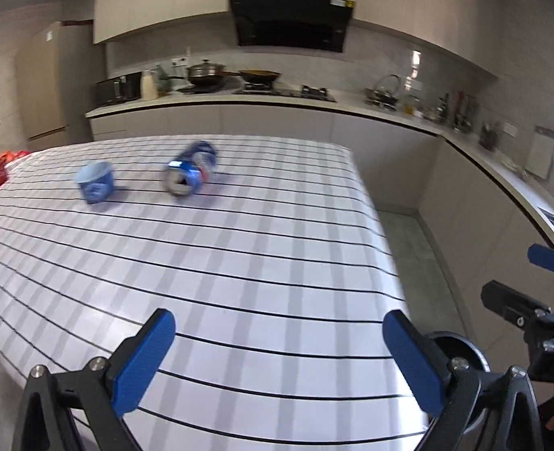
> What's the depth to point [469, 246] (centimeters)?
115 cm
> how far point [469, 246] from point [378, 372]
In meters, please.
1.45 m
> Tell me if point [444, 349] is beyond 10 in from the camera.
Yes
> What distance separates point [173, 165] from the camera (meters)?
0.33 m
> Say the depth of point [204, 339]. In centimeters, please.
19 cm
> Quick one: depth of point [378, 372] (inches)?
7 in
